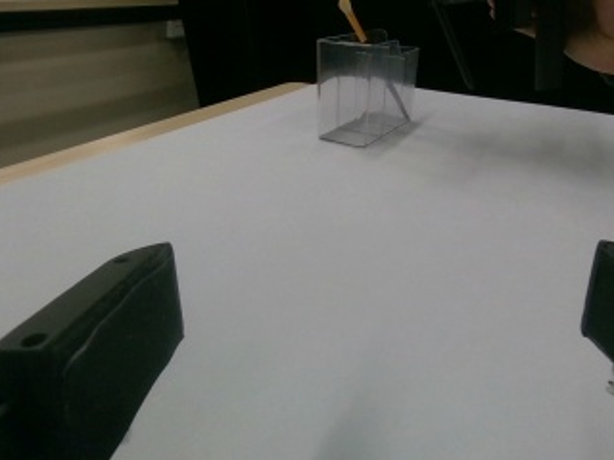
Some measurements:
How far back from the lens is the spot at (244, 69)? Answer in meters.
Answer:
about 1.427 m
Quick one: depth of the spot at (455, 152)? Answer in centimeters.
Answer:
about 42.4 cm
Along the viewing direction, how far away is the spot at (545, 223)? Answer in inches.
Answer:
about 11.9 in
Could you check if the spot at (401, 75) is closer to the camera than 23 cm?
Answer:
nope
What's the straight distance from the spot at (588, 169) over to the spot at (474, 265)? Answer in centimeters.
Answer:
about 22.4 cm
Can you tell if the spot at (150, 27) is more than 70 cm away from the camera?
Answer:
yep
